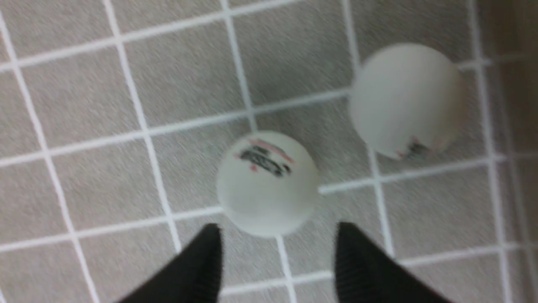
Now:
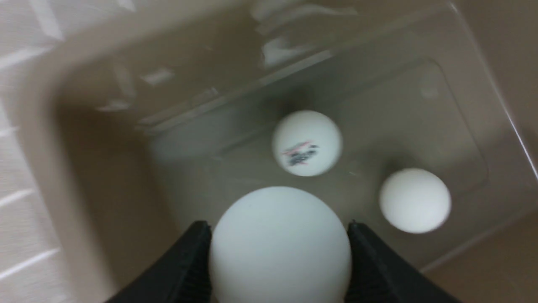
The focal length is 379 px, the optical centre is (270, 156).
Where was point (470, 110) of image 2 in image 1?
out of view
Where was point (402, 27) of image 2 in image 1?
out of view
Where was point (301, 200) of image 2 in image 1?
moved
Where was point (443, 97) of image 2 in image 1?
out of view
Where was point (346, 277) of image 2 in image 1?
on the gripper
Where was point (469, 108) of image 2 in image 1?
out of view
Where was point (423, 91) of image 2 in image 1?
out of view
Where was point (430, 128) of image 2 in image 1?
out of view
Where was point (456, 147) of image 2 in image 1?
out of view
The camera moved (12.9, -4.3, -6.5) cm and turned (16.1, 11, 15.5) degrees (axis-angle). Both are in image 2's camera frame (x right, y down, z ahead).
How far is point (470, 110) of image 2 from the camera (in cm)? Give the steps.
Same point in image 1: out of view, so can't triangulate
Estimated depth ≈ 27.2 cm
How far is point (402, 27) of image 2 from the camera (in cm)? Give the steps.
Same point in image 1: out of view, so can't triangulate
Estimated depth ≈ 26.8 cm
